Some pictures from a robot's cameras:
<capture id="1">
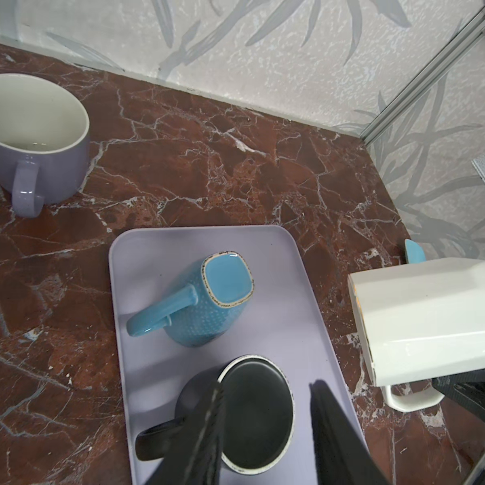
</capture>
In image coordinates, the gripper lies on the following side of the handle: right.
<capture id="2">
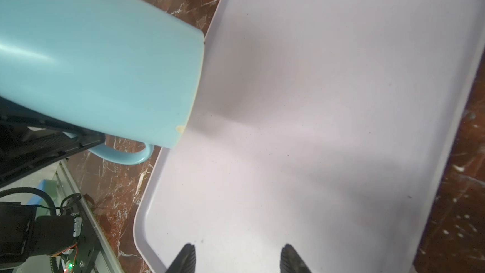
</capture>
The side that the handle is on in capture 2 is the left.
